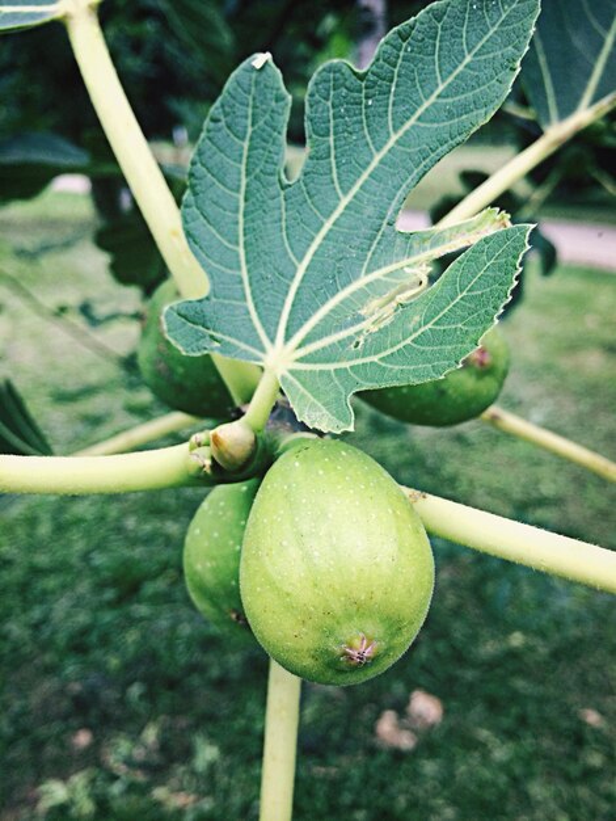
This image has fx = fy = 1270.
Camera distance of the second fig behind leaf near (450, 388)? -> 12.3 in
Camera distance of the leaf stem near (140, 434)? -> 13.5 in
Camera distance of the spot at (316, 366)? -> 10.3 in
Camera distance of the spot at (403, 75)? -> 10.1 in
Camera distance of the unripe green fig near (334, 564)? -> 9.6 in
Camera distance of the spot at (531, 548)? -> 9.5 in
